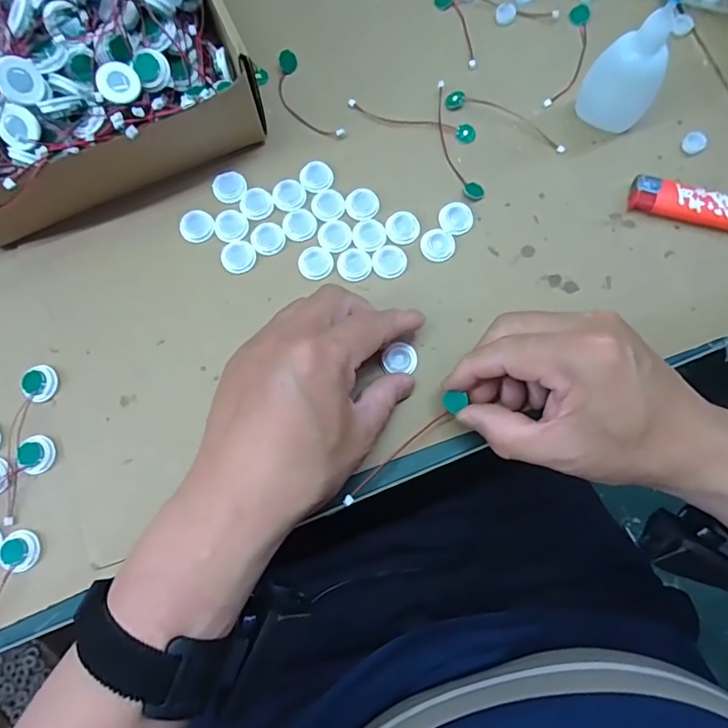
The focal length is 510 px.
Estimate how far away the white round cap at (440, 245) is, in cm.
34.3
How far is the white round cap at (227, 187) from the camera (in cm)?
35.0
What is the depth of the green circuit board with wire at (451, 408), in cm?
30.1
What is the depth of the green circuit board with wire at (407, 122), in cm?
36.3
